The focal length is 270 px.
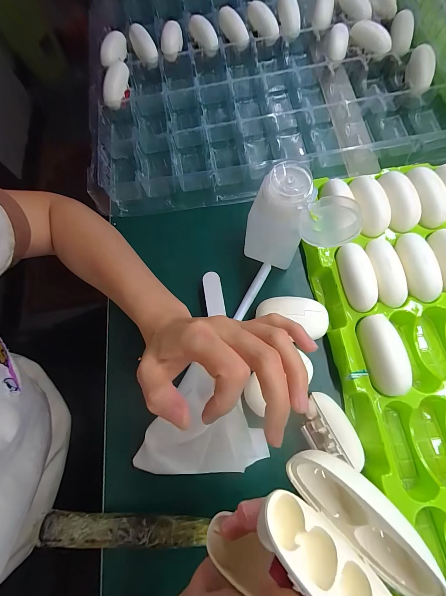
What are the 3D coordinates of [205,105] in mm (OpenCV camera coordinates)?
(-25, -265, 373)

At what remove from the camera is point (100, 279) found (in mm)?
260

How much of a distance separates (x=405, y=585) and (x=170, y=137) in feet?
1.32

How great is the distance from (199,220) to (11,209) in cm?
17.9

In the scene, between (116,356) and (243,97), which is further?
(116,356)

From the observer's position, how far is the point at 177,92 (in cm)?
35.4

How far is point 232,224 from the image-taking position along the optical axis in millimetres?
317

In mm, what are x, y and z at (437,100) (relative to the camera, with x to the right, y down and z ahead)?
(281, -259, 354)

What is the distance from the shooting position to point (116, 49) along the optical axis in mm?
384

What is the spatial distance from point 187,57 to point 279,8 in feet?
0.56

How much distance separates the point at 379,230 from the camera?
0.907ft

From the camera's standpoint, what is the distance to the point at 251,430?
241 millimetres

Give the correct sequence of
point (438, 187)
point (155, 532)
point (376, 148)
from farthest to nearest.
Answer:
point (376, 148)
point (438, 187)
point (155, 532)

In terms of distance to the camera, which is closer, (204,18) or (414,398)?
(414,398)

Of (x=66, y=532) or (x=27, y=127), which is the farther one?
(x=27, y=127)

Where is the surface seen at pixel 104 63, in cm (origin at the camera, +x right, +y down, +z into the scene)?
(-16.4, -32.3, 37.3)

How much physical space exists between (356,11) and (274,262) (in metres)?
0.41

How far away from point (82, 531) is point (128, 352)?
248mm

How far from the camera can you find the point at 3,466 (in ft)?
0.72

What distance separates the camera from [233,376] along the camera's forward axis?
0.14 meters

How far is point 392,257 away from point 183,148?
0.936 feet

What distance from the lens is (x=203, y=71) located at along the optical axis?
0.40 m

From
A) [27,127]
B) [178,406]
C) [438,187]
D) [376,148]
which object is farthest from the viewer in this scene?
[27,127]
